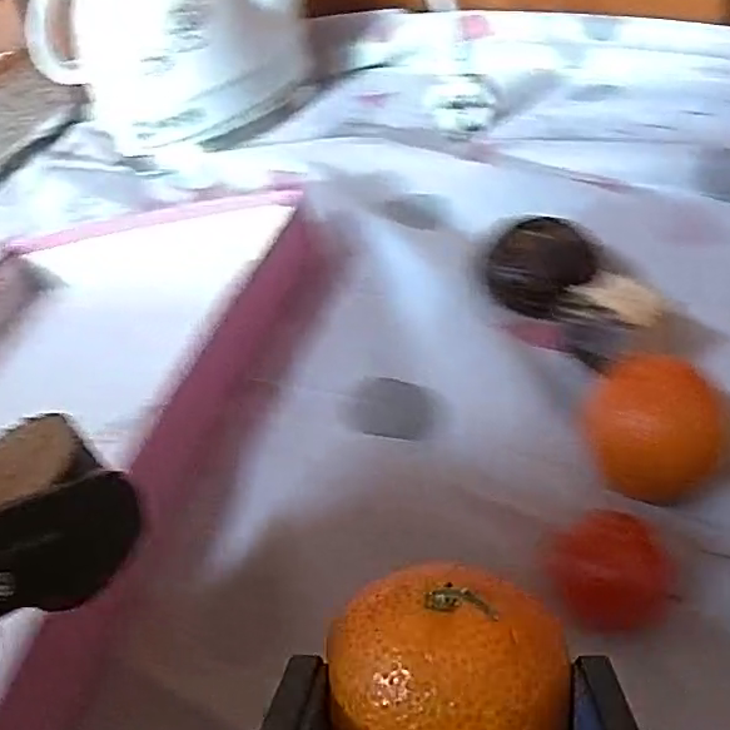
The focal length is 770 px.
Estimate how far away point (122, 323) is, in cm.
31.9
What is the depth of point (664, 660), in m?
0.174
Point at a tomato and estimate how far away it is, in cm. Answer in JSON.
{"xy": [612, 570], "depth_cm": 16.9}
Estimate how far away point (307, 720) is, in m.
0.102
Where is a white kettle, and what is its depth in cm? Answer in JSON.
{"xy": [188, 10], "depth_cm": 38.6}
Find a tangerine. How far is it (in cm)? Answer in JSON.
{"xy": [446, 666], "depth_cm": 10.4}
